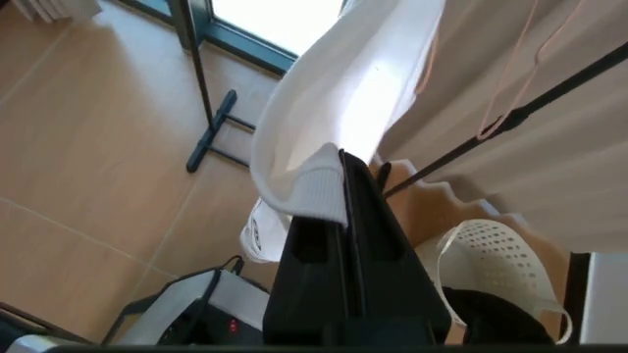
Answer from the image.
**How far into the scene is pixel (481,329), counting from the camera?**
approx. 1.02 m

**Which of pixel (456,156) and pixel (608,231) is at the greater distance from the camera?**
pixel (608,231)

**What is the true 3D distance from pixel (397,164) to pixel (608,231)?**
approx. 0.84 m

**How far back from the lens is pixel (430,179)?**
approx. 1.40 m

